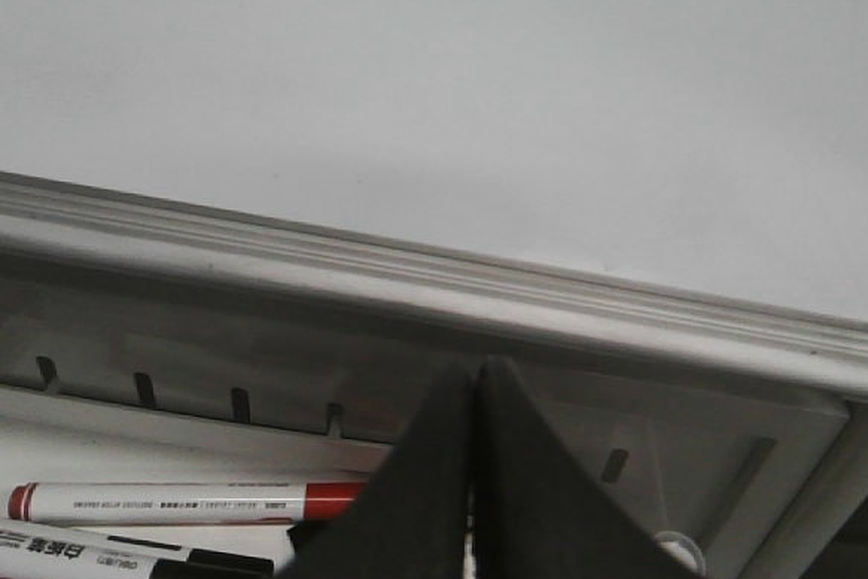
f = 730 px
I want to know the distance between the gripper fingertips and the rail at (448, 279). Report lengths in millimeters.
Approximately 83 mm.
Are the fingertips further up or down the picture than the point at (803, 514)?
In the picture, the fingertips appear further up.
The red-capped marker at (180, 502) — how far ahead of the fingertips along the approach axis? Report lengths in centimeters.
Still 13.2 cm.
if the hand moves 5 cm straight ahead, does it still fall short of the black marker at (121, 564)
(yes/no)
Yes.
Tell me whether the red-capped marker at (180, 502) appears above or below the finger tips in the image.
In the image, the red-capped marker at (180, 502) is below the finger tips.
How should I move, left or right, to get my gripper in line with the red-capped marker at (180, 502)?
Looks like left.
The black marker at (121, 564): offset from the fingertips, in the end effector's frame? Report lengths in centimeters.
Shift 13.1 cm left, 14.3 cm down and 11.0 cm forward.
